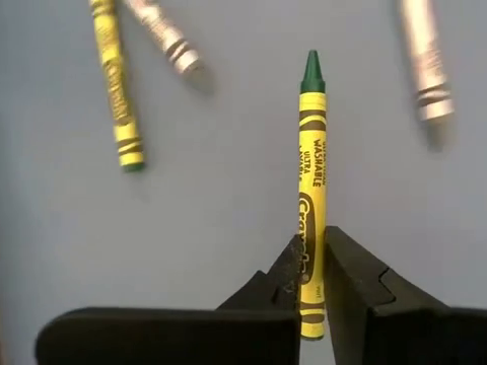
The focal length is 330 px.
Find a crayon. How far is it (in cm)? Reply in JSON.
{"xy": [312, 85], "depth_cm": 10.3}
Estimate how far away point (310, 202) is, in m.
0.101
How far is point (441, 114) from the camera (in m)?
0.133
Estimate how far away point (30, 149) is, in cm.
15.7
